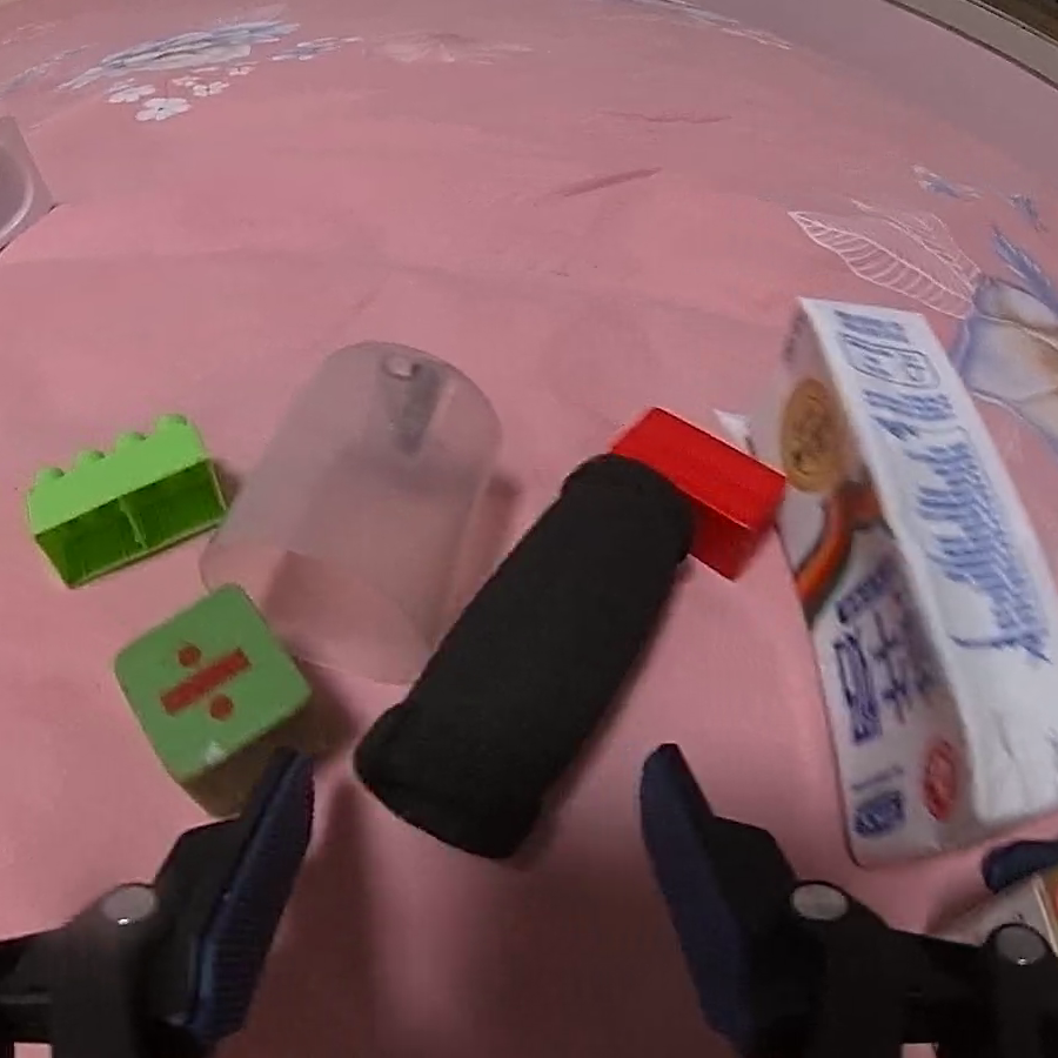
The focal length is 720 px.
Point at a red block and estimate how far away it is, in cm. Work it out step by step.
Position in the image: (697, 488)
Edge pixels: (615, 441), (766, 534)
Span in the image = sqrt((766 - 615)**2 + (534 - 441)**2) = 177 px
Actual span ~ 4.1 cm
Distance from the camera = focal length * actual span / span in the image = 720 * 4.1 / 177 = 16.7 cm
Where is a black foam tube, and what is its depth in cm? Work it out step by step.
Position in the image: (534, 641)
Edge pixels: (471, 602), (616, 713)
Span in the image = sqrt((616 - 471)**2 + (713 - 602)**2) = 183 px
Actual span ~ 3.5 cm
Distance from the camera = focal length * actual span / span in the image = 720 * 3.5 / 183 = 13.8 cm
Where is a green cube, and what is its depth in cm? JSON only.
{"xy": [211, 684], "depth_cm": 11.9}
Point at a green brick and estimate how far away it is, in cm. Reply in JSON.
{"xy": [122, 510], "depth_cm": 14.2}
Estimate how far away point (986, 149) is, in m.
0.42
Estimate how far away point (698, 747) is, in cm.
14.0
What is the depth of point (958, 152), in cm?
39.9
